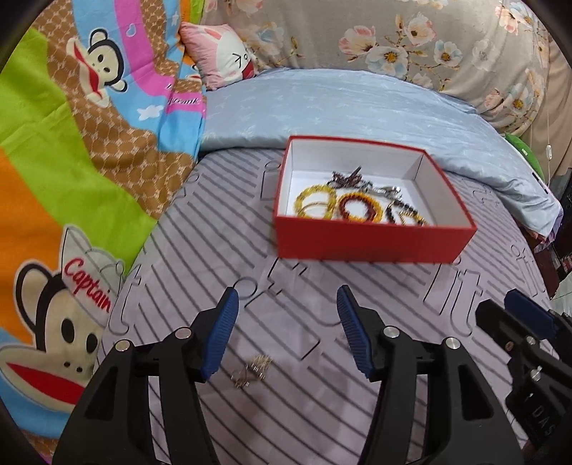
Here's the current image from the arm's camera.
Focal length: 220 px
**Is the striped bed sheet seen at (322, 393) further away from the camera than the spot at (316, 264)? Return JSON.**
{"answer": false}

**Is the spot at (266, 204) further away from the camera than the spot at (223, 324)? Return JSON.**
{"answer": true}

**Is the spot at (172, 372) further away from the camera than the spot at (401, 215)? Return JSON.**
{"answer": false}

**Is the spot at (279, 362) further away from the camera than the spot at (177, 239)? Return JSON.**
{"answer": false}

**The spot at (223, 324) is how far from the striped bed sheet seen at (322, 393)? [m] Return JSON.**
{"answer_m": 0.128}

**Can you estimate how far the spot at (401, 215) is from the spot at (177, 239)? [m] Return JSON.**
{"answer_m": 0.306}

